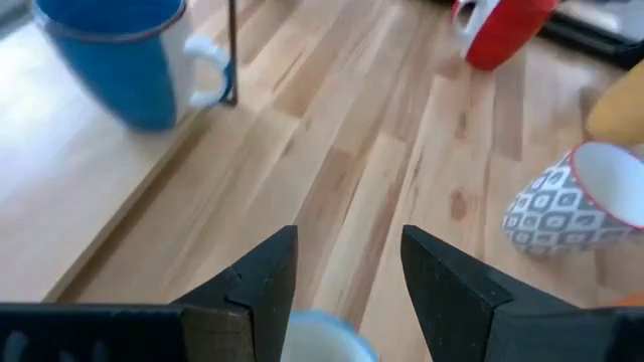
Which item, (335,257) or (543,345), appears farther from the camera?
(335,257)

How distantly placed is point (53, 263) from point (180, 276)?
0.08m

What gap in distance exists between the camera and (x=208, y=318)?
0.04 meters

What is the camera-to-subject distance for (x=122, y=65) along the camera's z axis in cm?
20.4

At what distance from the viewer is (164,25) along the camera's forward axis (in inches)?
7.82

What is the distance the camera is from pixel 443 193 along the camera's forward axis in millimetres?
355

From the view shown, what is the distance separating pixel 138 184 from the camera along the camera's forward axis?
0.25 meters

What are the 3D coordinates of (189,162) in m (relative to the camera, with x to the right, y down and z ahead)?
(-0.132, -0.021, 0.319)

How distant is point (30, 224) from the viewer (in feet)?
0.73

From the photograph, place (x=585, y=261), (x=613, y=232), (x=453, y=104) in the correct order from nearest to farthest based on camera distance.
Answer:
(x=613, y=232) < (x=585, y=261) < (x=453, y=104)

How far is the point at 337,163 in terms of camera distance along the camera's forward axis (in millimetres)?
350

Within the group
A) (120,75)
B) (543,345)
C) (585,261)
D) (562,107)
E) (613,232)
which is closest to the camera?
(543,345)

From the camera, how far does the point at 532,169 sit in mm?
398

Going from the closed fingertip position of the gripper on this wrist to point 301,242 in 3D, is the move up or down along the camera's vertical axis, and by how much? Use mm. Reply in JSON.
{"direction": "down", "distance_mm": 35}

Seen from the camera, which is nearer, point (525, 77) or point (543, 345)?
point (543, 345)

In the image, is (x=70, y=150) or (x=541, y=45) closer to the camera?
(x=70, y=150)

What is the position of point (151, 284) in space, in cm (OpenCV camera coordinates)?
(-13.8, 8.0, 25.8)

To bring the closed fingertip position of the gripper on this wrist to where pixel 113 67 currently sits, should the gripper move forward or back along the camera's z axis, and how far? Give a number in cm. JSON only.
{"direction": "forward", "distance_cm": 9.4}

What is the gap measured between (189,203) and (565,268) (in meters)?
0.38

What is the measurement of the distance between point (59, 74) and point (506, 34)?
502mm

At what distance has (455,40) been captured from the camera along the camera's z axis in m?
0.51

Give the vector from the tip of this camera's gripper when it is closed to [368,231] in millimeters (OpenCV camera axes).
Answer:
(33, 27, 206)

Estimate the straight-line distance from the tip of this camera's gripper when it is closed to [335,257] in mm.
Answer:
193

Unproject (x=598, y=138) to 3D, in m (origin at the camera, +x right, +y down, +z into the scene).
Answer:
(0.377, -0.062, 0.443)

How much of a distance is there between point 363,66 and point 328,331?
36.2 cm

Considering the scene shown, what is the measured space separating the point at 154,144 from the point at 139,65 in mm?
79

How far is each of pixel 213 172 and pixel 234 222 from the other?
5.8 centimetres
